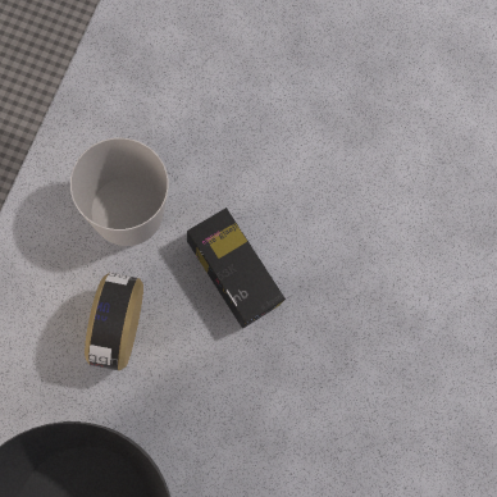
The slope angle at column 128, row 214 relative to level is 0°.
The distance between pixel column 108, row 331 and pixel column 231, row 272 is 0.128 metres.
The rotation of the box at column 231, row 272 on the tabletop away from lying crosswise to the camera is 57°.
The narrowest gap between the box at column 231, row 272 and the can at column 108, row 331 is 0.061 metres.
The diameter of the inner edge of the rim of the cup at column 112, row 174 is 0.082 metres.
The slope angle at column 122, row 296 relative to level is 26°.
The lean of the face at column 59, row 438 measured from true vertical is 20°.
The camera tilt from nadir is 14°.
